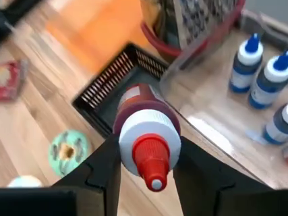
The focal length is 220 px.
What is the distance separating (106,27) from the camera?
49.6 centimetres

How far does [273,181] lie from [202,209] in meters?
0.298

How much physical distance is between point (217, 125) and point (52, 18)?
492mm

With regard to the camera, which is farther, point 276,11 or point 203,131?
point 276,11

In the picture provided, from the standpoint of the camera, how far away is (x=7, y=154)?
0.437m

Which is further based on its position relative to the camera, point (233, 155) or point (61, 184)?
point (233, 155)

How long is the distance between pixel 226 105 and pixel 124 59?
19.6 cm

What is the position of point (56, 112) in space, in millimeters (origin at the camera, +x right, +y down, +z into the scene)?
(-185, 9, 446)

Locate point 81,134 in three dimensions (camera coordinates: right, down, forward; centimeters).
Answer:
(-11.1, 4.7, 38.1)

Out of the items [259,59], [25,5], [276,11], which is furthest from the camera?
[25,5]

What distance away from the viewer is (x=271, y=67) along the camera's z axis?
270mm

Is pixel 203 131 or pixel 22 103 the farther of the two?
pixel 22 103

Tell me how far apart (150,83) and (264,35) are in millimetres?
210

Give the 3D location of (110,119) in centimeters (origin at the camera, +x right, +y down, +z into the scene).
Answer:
(-6.4, 2.2, 40.5)

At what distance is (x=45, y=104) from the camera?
18.12 inches

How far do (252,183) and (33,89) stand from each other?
51.4 cm

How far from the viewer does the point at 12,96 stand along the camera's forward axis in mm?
481

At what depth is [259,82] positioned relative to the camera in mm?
296

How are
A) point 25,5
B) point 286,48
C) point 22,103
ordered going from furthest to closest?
point 25,5, point 22,103, point 286,48

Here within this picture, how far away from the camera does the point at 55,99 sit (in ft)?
1.503

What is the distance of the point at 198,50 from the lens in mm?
315

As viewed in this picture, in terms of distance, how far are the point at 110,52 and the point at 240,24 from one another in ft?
0.841

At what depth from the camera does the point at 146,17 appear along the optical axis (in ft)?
1.158
